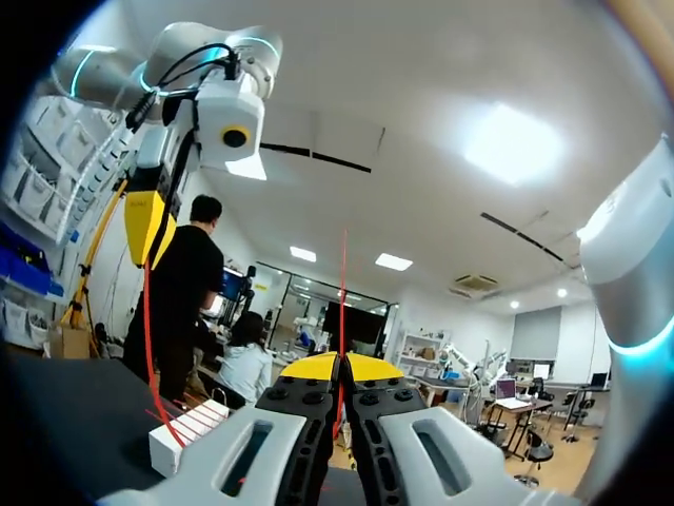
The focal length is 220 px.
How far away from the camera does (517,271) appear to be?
8.948 feet

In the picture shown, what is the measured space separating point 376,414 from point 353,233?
10.919 ft

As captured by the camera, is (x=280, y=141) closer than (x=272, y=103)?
No

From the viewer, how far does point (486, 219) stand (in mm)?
2046

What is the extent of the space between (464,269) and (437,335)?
1.852m

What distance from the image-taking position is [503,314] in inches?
175.20

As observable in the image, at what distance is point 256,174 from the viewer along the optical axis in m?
2.517

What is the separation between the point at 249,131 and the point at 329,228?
3.256 m

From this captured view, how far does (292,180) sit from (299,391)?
105.04 inches

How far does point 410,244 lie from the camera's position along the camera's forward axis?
3130 mm

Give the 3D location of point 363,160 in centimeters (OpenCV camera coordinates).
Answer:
(19.9, -89.0, 190.3)

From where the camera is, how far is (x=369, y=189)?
89.25 inches

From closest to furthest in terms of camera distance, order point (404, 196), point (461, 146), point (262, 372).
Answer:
point (262, 372), point (461, 146), point (404, 196)

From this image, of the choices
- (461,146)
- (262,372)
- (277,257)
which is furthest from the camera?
(277,257)

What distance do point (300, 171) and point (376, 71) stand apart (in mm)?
1435

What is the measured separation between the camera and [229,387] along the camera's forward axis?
1.030 m

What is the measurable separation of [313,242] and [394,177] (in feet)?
8.062

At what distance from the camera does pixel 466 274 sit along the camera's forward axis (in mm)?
3468

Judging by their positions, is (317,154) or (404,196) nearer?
(317,154)

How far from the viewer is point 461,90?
0.954m

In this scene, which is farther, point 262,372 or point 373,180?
point 373,180

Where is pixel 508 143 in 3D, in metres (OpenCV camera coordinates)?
(1.198, -0.820, 1.110)

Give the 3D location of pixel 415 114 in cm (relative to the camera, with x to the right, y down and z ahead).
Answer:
(52.1, -101.8, 128.0)
